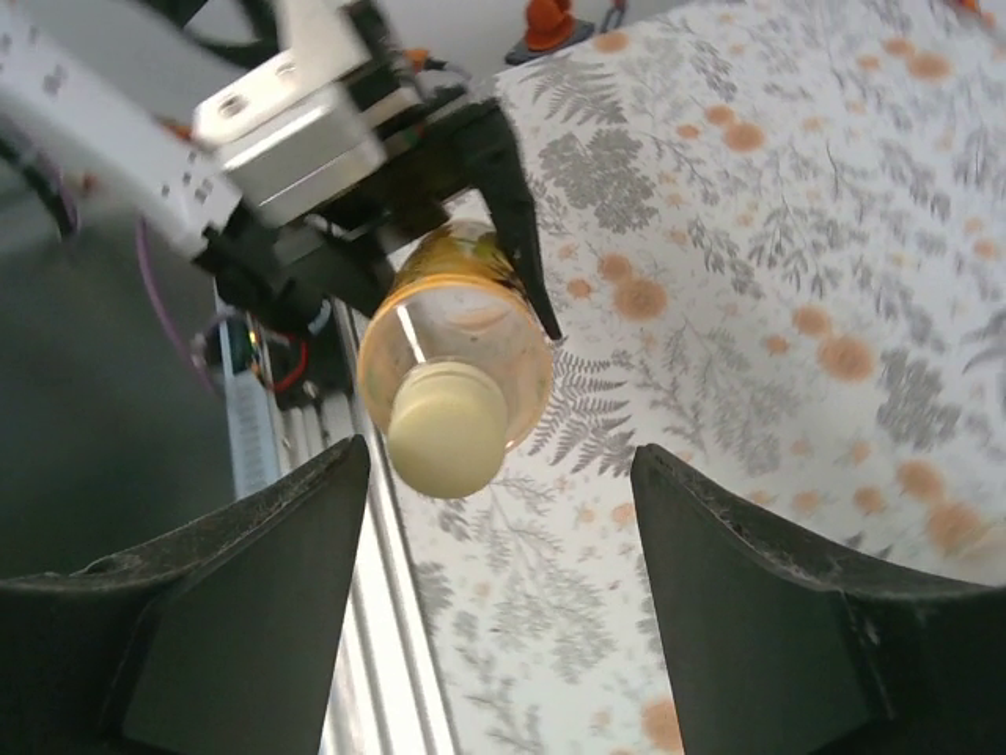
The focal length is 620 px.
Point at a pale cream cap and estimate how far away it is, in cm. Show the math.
Location: (448, 442)
Edges: (446, 362), (446, 497)
Size in the image = 497 − 362 = 135 px
Real size ≈ 3.5 cm
Distance from the camera = focal length × real size ÷ size in the image = 620 × 3.5 ÷ 135 = 16.1 cm
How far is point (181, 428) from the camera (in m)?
0.571
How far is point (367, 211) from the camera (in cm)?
26.8
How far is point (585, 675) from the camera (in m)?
0.420
